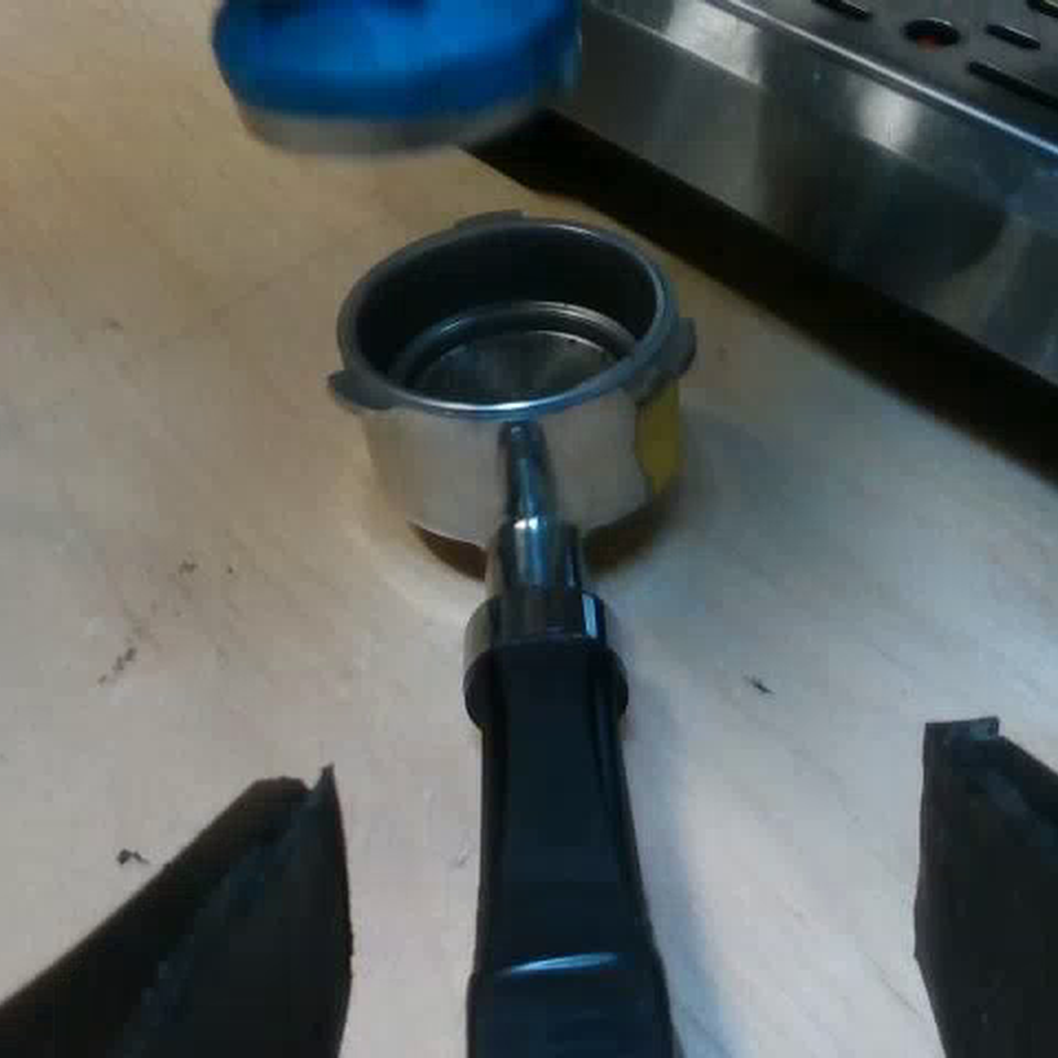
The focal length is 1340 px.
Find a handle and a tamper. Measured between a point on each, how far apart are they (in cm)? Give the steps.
Handle: at (560, 880), depth ~ 17.8 cm
Tamper: at (395, 67), depth ~ 17.1 cm
Offset across the image ~ 10.7 cm
Depth offset = 17.8 - 17.1 = 0.7 cm
Distance = sqrt(offset across the image**2 + depth offset**2) = sqrt(10.7**2 + 0.7**2) = 10.7 cm
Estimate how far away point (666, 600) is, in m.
0.245
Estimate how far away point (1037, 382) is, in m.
0.254
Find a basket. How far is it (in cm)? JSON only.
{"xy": [505, 364], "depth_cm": 26.0}
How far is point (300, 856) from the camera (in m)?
0.108
